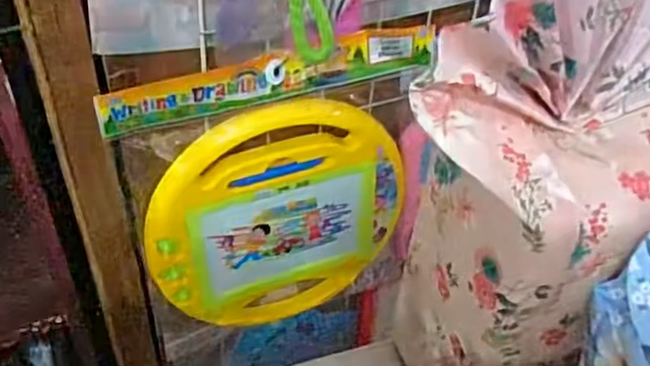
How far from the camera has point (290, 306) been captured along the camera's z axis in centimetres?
77.8

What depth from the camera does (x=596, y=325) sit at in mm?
332

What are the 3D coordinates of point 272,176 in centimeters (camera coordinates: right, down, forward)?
(-5.3, -0.6, 63.4)

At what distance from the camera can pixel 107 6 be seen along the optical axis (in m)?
0.491

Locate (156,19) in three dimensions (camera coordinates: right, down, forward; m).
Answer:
(-0.136, -0.130, 0.516)

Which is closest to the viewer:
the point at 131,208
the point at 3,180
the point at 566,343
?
the point at 566,343

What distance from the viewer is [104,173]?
578 mm

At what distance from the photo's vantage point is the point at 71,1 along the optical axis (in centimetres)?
47.5

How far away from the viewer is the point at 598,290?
0.334 m

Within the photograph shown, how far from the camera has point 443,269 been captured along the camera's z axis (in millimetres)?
377

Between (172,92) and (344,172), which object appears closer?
(172,92)

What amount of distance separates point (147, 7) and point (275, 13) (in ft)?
0.342

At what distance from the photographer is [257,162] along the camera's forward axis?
625 mm

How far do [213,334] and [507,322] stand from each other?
49.2cm

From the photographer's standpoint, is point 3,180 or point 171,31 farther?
point 3,180

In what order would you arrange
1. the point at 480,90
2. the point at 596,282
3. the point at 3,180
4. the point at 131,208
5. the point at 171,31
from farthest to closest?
the point at 3,180 → the point at 131,208 → the point at 171,31 → the point at 596,282 → the point at 480,90

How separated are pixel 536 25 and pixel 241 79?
13.05 inches

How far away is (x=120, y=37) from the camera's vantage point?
0.510m

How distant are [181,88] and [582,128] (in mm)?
338

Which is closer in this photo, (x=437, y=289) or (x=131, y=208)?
(x=437, y=289)

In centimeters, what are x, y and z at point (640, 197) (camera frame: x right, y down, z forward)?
(14.3, 0.7, 30.9)

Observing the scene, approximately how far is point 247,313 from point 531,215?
0.521 meters

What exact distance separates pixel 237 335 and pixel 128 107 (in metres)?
0.349
